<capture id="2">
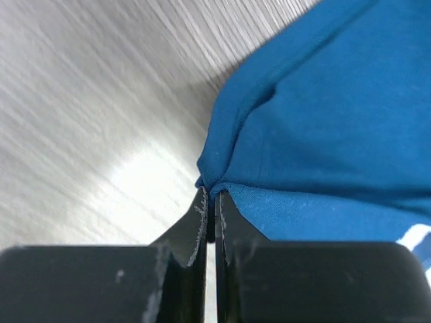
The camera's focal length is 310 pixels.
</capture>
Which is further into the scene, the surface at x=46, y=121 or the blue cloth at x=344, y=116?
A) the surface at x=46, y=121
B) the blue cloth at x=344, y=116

B

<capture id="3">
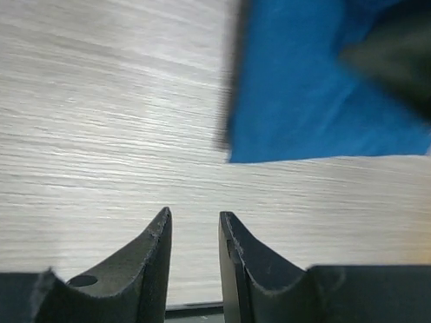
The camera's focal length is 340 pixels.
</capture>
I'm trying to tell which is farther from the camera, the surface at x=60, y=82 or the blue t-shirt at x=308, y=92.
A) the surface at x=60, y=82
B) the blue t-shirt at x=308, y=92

B

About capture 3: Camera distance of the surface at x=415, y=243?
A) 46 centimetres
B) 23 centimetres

A

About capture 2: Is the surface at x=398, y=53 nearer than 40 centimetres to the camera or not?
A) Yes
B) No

A

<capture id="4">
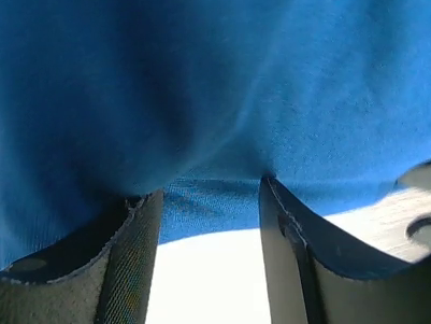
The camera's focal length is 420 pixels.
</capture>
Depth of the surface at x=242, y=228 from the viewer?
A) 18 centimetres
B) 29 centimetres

A

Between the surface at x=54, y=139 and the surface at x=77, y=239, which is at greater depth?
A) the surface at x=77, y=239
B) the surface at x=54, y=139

B

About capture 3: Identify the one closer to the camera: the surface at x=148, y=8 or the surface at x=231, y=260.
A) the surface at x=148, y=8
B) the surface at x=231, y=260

B

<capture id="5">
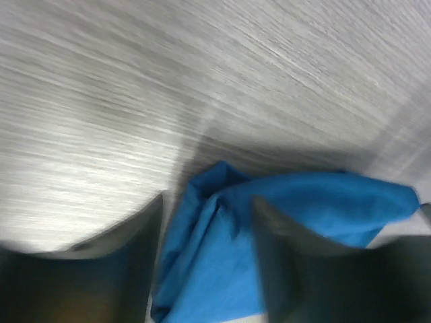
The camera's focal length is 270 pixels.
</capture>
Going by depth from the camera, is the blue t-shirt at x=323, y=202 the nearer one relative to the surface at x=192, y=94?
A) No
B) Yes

A

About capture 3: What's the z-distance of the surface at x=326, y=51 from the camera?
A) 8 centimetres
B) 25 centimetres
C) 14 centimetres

B

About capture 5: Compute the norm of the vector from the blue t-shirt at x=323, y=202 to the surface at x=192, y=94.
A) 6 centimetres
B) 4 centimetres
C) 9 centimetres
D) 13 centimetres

D

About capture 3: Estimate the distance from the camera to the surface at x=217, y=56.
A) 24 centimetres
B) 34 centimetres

A

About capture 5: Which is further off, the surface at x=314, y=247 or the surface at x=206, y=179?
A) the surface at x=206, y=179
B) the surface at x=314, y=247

A

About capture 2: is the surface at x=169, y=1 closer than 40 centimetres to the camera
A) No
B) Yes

B

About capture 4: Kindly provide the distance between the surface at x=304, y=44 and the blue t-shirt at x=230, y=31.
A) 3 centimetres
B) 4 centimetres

A

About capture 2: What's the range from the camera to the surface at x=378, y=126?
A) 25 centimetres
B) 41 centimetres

A

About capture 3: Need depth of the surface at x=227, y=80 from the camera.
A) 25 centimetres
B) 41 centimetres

A

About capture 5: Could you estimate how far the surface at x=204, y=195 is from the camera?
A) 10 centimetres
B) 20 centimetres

B

